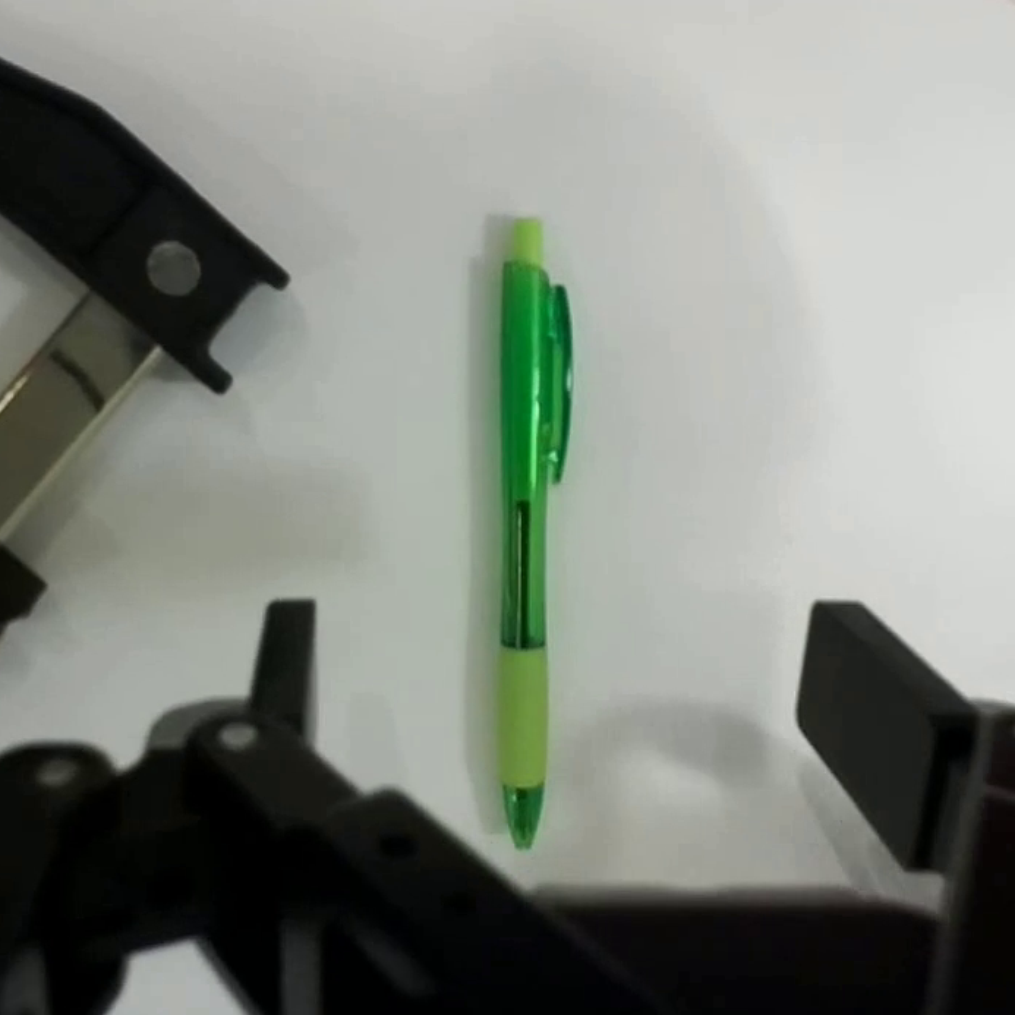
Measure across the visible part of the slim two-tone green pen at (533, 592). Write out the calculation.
Physical size ≈ 13.4 cm
Edges: (531, 844), (538, 222)
Size in pixels = sqrt((538 - 531)^2 + (844 - 222)^2) = 622 px
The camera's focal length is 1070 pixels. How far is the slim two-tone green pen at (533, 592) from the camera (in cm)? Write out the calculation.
Depth = focal length * physical size / size in pixels = 1070 * 13.4 / 622 = 23.1 cm
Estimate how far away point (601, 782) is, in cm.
24.4
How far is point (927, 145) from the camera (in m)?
0.224
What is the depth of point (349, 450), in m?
0.221
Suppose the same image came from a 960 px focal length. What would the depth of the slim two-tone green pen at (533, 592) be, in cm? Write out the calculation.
Depth = focal length * physical size / size in pixels = 960 * 13.4 / 622 = 20.7 cm
